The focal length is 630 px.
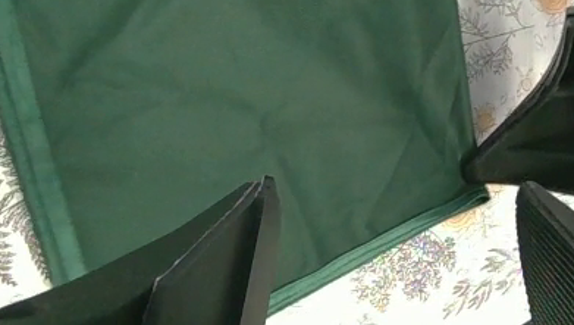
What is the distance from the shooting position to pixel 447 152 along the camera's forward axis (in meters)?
0.38

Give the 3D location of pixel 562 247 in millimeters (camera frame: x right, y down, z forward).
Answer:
(45, 14, 99)

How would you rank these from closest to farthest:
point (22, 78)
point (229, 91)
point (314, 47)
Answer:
1. point (22, 78)
2. point (229, 91)
3. point (314, 47)

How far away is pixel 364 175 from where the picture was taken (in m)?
0.35

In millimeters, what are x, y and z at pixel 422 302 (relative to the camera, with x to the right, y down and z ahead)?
(84, 85, 386)

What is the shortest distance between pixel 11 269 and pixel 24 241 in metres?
0.01

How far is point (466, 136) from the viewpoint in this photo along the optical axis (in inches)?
15.11

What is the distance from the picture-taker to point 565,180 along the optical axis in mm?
349

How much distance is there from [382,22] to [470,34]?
0.238 ft

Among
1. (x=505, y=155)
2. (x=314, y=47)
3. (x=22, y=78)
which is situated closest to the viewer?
(x=22, y=78)

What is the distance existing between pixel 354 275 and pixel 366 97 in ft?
0.33

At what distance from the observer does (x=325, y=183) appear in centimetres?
34.3

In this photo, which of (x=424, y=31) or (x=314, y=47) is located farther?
(x=424, y=31)

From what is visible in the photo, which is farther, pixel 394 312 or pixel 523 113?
pixel 394 312

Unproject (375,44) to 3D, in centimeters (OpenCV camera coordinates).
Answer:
(5.0, -6.6, 34.8)

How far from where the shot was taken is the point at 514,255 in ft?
1.39

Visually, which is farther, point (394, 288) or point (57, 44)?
point (394, 288)

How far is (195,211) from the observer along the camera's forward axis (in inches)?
12.21

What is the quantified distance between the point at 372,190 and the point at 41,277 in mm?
168

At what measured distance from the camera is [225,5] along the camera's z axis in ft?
1.00

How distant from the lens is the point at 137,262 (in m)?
0.10

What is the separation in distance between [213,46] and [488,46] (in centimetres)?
18.8

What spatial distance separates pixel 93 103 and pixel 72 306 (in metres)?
0.21
